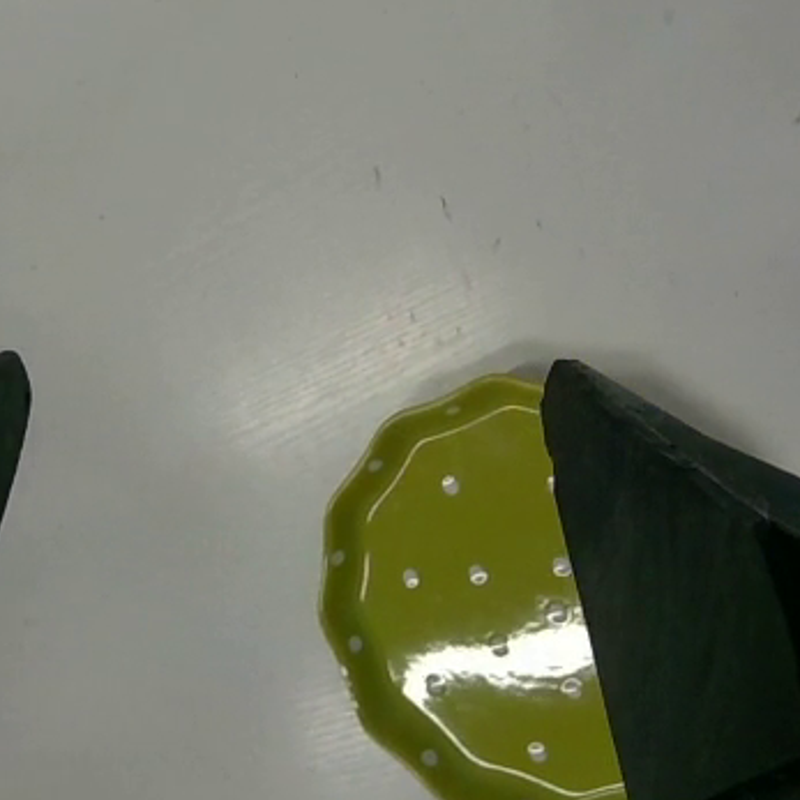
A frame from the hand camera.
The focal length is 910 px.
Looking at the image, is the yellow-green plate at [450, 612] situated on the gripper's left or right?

Confirmed: right.

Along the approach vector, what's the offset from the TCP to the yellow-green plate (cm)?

The yellow-green plate: 6.0 cm.

